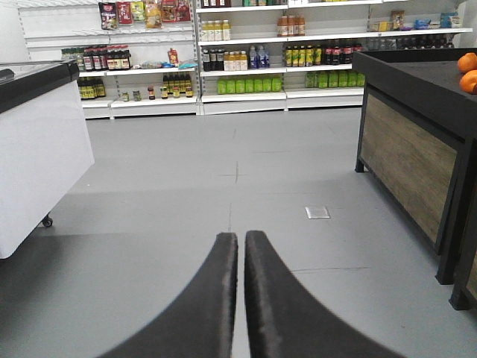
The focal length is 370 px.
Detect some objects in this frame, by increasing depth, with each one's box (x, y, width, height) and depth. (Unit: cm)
- orange fruit: [459, 70, 18, 24]; 136.4 cm
- orange fruit: [458, 52, 19, 22]; 175.0 cm
- white store shelf: [200, 66, 87, 12]; 388.4 cm
- white store shelf: [201, 92, 85, 11]; 394.7 cm
- green package: [262, 78, 10, 14]; 400.7 cm
- green package: [272, 77, 10, 15]; 400.9 cm
- green package: [236, 79, 9, 14]; 401.4 cm
- green package: [253, 78, 10, 14]; 401.5 cm
- green package: [226, 80, 10, 14]; 402.0 cm
- green package: [328, 70, 10, 18]; 402.4 cm
- green package: [244, 78, 10, 15]; 402.7 cm
- green package: [217, 80, 10, 15]; 403.3 cm
- green package: [316, 71, 13, 18]; 404.1 cm
- green package: [338, 70, 10, 17]; 405.0 cm
- green package: [305, 72, 10, 16]; 408.7 cm

